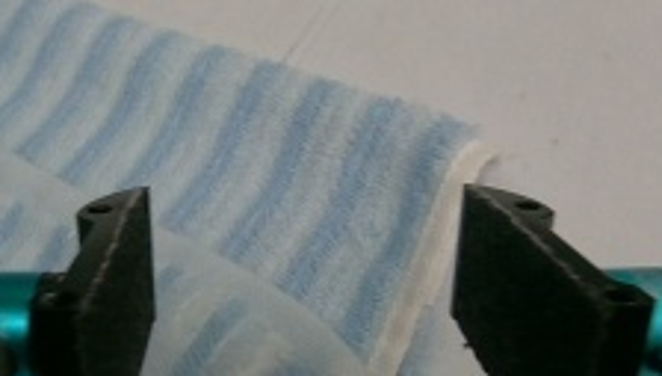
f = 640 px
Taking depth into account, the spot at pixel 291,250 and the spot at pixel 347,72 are 2.6 inches apart.
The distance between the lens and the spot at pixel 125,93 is 8.1 inches.
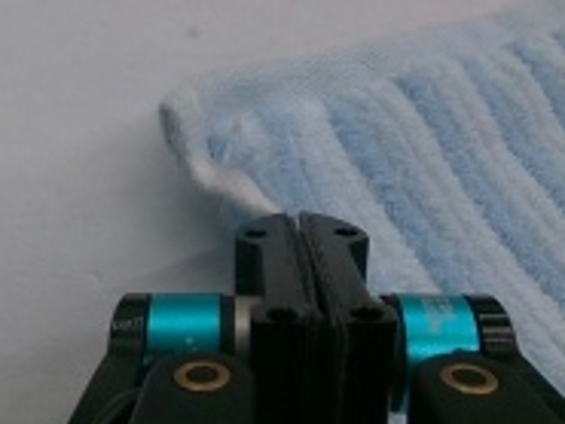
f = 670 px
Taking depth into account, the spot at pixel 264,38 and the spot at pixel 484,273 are 2.8 inches apart.
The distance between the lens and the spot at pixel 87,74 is 5.3 inches.
